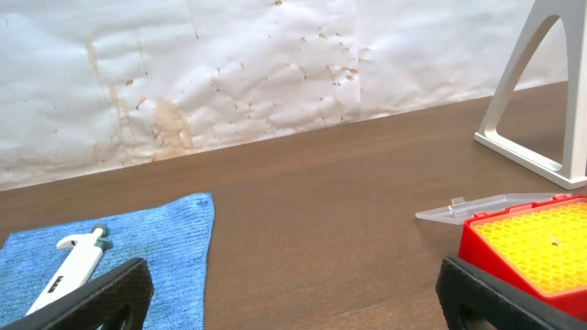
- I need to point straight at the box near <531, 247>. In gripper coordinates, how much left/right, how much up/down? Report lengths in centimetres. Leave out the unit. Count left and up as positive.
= [-18.4, -8.6]
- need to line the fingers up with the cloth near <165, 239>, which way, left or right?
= left
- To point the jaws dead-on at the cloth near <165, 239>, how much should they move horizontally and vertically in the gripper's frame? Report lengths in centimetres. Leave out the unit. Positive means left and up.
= [16.9, -17.8]
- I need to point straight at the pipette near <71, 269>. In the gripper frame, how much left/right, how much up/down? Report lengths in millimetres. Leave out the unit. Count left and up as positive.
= [248, -173]
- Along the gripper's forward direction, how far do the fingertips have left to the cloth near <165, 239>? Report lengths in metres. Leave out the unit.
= 0.214
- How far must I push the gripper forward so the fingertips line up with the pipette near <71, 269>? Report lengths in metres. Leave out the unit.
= 0.152
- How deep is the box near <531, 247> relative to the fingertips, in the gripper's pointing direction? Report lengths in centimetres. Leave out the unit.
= 12.0
